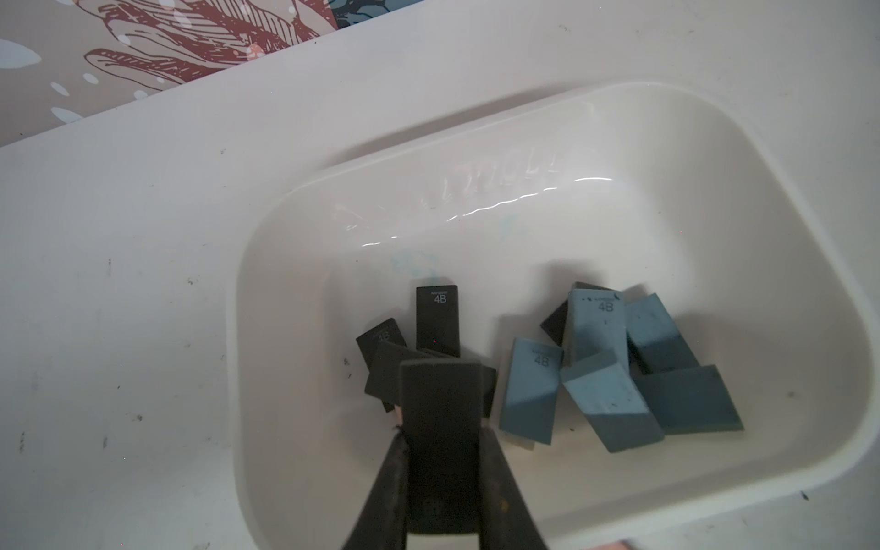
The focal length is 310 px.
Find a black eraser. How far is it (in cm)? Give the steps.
Pixel: (435, 299)
Endpoints: (416, 322), (458, 321)
Apparent span = √((458 - 416)² + (322 - 321)²) = 42 px
True span ≈ 2.5 cm
Distance from the camera = focal length · true span / apparent span = 310 · 2.5 / 42 = 18.5 cm
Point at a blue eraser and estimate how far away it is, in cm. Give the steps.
Pixel: (536, 360)
Endpoints: (507, 386), (556, 395)
Apparent span = √((556 - 507)² + (395 - 386)²) = 50 px
True span ≈ 2.4 cm
Distance from the camera = focal length · true span / apparent span = 310 · 2.4 / 50 = 14.9 cm
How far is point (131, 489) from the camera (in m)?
0.189
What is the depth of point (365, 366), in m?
0.188
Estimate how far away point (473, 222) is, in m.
0.203
